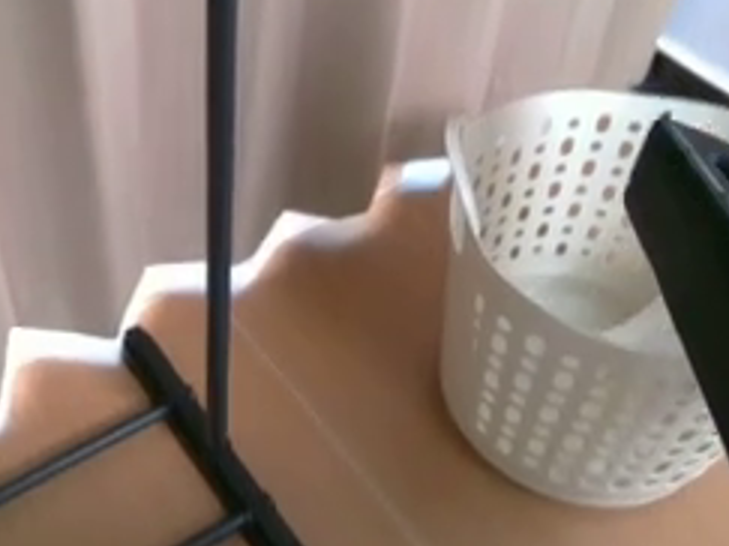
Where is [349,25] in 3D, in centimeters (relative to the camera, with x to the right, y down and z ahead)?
(-2.1, -29.5, 115.9)

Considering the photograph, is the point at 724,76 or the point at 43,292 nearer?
the point at 43,292

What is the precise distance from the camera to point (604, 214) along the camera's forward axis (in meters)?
1.304

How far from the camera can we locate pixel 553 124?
1198 millimetres

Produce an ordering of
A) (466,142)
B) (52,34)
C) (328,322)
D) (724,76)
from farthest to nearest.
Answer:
(724,76)
(328,322)
(466,142)
(52,34)

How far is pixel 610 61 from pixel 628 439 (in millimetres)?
779

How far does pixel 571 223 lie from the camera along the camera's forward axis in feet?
4.316

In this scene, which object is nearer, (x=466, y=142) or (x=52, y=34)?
(x=52, y=34)

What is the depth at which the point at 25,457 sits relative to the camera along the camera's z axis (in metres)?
1.147

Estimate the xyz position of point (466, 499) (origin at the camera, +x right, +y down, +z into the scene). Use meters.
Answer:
(0.111, 0.258, 1.186)

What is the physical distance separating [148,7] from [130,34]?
0.034 metres

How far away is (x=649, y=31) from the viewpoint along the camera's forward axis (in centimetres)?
160.2

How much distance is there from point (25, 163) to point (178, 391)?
350mm

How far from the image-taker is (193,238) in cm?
128.3

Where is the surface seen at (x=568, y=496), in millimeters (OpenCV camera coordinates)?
(222, 248, 1176)

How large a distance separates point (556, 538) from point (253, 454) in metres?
0.353

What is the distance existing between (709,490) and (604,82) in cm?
70.0

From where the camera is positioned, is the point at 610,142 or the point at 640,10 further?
the point at 640,10

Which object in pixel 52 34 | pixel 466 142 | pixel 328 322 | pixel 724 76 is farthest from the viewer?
pixel 724 76

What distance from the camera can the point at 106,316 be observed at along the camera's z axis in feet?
3.946

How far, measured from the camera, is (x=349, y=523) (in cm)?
114.6

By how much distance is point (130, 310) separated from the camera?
1276 mm

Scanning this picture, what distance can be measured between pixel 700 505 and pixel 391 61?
629 mm
